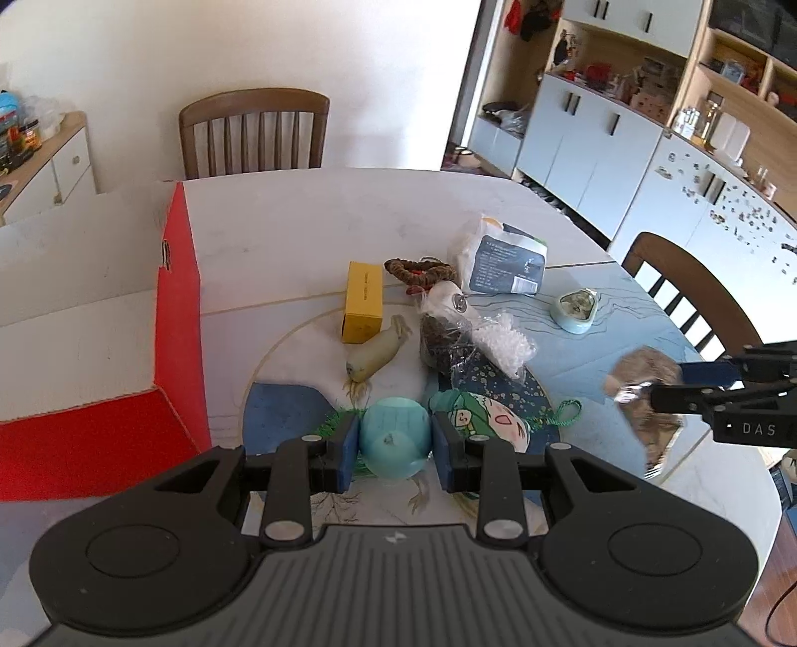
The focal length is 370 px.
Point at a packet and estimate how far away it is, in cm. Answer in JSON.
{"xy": [643, 393], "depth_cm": 20.7}
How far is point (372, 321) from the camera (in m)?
0.295
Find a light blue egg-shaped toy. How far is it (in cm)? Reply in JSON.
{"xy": [394, 436], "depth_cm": 13.4}
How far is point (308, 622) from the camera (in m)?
0.039
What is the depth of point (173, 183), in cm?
24.7
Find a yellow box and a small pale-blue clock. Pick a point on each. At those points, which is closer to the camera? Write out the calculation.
Yellow box: pixel (364, 301), depth ≈ 30.1 cm
Small pale-blue clock: pixel (576, 309), depth ≈ 37.8 cm
Depths: 30.1 < 37.8
Closer: yellow box
